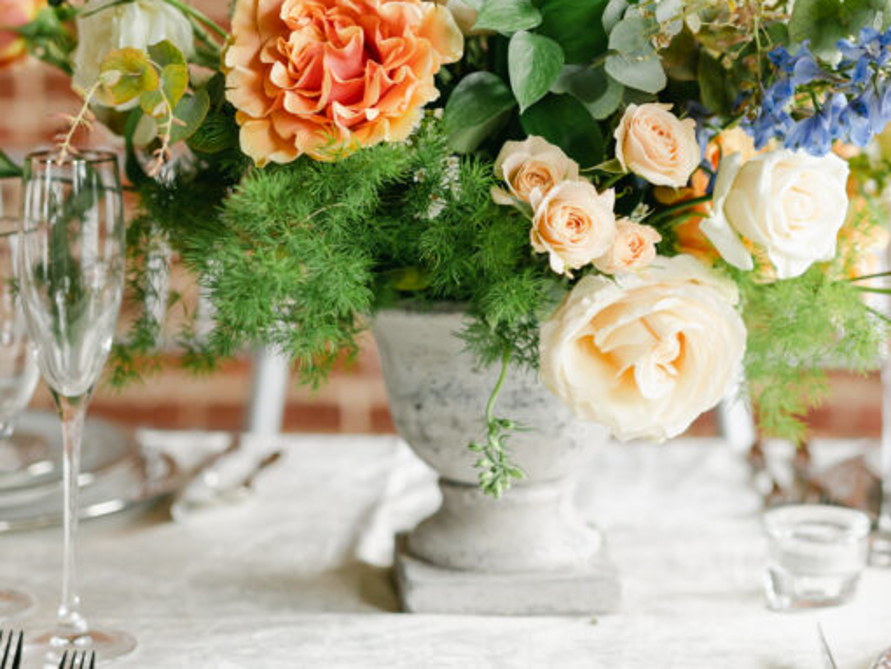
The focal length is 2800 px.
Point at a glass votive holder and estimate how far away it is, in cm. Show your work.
Position in the image: (815, 554)
Endpoints: (773, 608), (849, 509)
Span in pixels = √((849 − 773)² + (608 − 509)²) = 125 px
True span ≈ 6.6 cm
Depth = focal length × true span ÷ span in pixels = 2800 × 6.6 ÷ 125 = 147.8 cm
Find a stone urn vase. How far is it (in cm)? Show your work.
Position in the image: (467, 521)
Endpoints: (413, 310), (545, 613)
Span in pixels = √((545 − 413)² + (613 − 310)²) = 331 px
True span ≈ 17.2 cm
Depth = focal length × true span ÷ span in pixels = 2800 × 17.2 ÷ 331 = 145.5 cm
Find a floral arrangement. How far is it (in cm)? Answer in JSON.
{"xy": [524, 88], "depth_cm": 136.4}
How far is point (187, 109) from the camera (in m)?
1.415
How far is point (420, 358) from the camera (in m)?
1.434
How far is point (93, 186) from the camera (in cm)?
137.2
